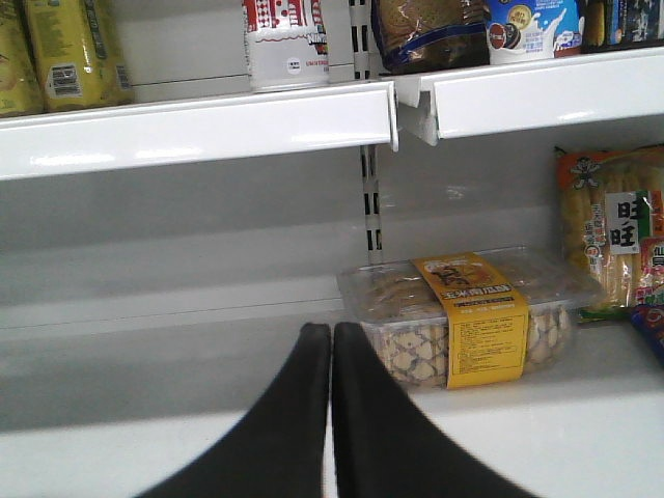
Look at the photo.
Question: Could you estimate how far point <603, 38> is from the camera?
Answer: 0.377 metres

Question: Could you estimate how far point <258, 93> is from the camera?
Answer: 0.291 metres

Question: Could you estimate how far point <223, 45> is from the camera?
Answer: 0.590 metres

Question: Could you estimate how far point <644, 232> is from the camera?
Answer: 0.576 metres

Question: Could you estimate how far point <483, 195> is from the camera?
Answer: 0.644 metres

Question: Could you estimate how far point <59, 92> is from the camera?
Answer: 0.482 metres

